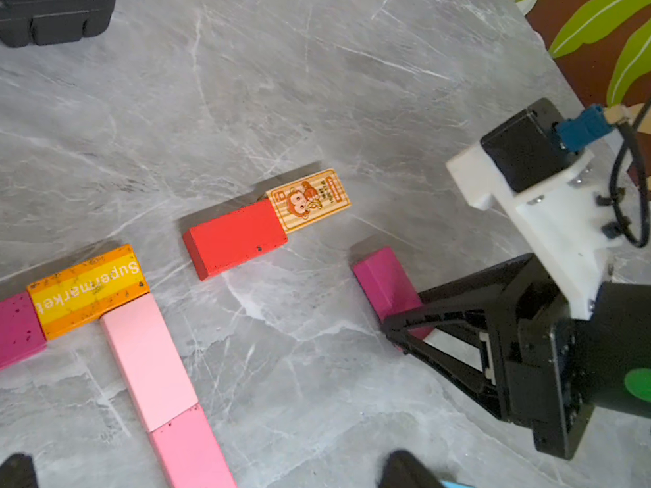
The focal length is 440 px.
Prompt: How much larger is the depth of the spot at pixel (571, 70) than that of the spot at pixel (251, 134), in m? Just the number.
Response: 0.309

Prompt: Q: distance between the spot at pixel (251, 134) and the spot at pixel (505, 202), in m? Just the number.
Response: 0.161

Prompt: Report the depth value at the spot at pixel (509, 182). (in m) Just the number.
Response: 0.243

